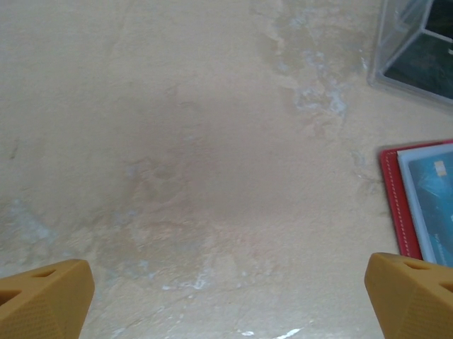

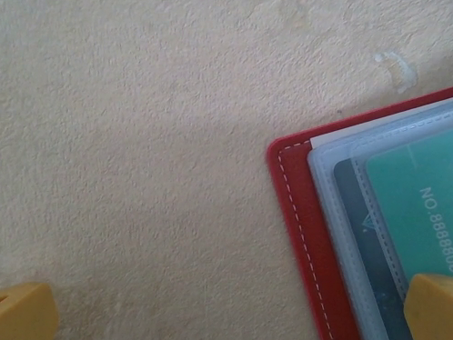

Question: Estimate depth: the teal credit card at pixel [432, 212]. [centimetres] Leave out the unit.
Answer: 9.3

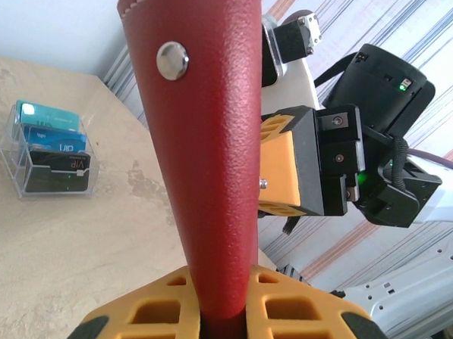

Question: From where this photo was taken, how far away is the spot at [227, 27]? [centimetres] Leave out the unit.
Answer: 5.1

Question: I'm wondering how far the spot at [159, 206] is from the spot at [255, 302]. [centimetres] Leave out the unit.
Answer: 52.1

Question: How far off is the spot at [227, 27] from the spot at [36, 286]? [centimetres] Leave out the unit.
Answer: 35.8

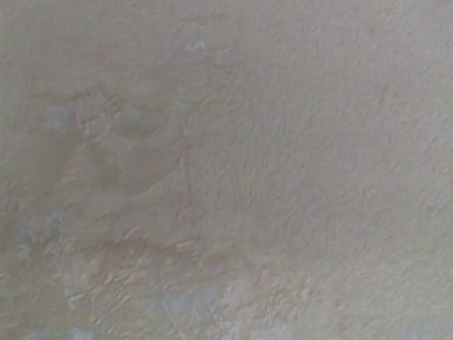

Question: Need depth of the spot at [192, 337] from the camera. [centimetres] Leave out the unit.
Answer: 17.3

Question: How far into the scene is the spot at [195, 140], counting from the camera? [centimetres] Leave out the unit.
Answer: 17.5

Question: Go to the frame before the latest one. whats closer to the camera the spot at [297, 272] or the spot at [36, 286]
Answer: spot at [36, 286]

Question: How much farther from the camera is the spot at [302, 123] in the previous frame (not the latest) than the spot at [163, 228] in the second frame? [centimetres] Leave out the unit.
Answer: 4.8

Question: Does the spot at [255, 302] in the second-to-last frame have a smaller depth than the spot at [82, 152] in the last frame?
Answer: yes

